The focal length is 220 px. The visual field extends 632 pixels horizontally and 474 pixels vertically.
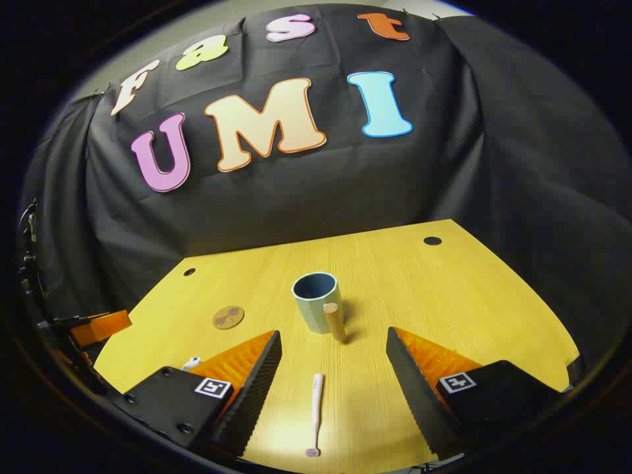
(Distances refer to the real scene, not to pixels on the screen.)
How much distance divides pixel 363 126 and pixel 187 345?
2.660 ft

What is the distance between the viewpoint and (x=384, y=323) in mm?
327

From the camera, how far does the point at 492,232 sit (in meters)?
0.597

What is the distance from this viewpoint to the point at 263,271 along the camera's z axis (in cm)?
60.0

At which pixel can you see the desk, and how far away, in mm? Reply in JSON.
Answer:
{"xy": [450, 297], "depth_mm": 328}

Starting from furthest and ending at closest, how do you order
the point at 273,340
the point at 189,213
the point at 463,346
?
the point at 189,213
the point at 463,346
the point at 273,340

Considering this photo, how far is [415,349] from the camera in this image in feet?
0.327

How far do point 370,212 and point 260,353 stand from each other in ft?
2.093

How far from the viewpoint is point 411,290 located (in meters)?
0.383

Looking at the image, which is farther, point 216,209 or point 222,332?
point 216,209

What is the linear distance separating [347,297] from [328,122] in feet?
1.846

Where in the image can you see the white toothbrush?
(315, 413)

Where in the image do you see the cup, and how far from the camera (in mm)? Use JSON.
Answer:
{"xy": [317, 301], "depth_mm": 304}

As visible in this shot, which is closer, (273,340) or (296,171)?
(273,340)

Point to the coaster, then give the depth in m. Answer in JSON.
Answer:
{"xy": [227, 317], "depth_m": 0.426}

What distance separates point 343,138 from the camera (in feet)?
1.909

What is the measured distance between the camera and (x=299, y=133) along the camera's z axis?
0.579 m

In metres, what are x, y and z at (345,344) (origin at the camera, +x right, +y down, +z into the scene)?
(0.046, 0.202, 0.305)

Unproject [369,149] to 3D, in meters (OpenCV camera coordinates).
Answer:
(0.160, -0.310, 0.586)

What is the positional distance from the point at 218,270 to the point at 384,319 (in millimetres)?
555

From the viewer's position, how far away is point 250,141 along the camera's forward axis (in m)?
0.586

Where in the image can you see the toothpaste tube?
[192, 362]
